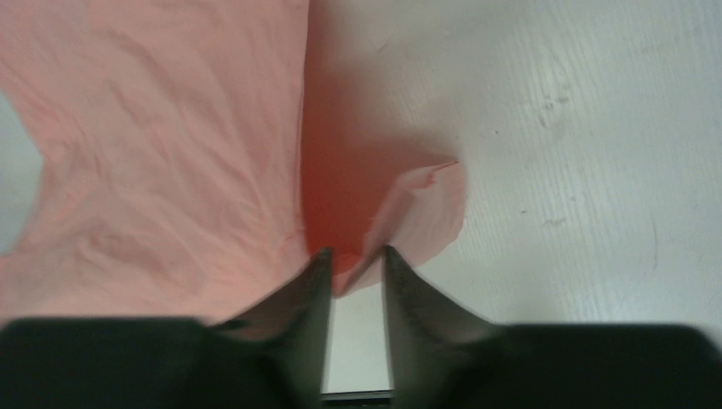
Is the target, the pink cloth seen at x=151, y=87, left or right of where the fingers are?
Left
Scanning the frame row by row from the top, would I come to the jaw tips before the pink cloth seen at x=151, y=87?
No
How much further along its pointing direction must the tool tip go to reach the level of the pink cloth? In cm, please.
21.9 centimeters
